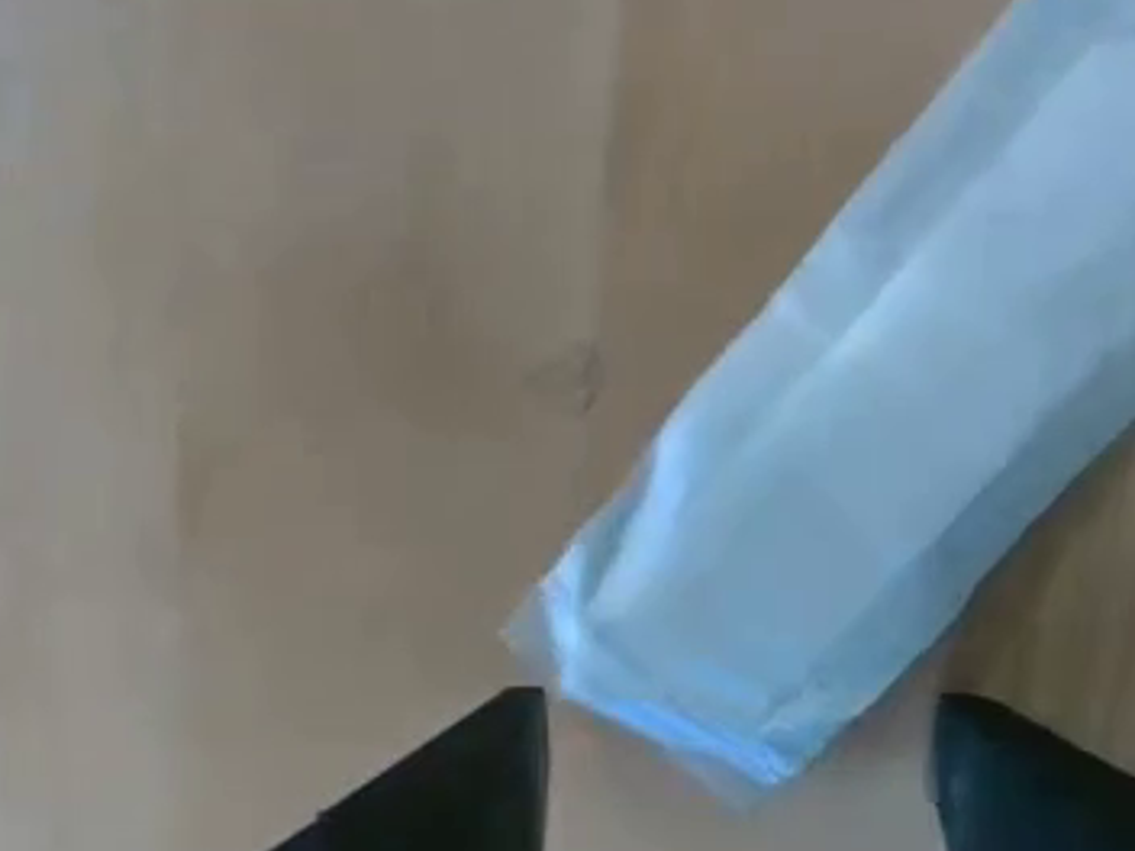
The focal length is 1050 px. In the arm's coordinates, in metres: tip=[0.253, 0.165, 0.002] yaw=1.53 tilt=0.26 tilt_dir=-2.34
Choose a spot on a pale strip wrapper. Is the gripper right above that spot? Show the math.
Pale strip wrapper: at (927, 414)
Going straight down, the gripper lands at: (767, 748)
Gap right in the picture ≈ 0.015 m
Gap up in the picture ≈ 0.035 m
Picture right, in the arm's axes = (cos(yaw), sin(yaw)) = (cos(1.53), sin(1.53)) = (0.041, 0.999)
Picture up, in the arm's axes = (-sin(yaw), cos(yaw)) = (-0.999, 0.041)
Move = gap right × picture right + gap up × picture up = 0.015 × (0.041, 0.999) + 0.035 × (-0.999, 0.041) = (-0.034, 0.016) m
Target = tip + move = (0.253, 0.165) + (-0.034, 0.016) = (0.219, 0.181) m
Length of the move = √((-0.034)² + 0.016²) = 0.038 m
Lined up (within 0.02 m)? 0.038 ≥ 0.02, so no
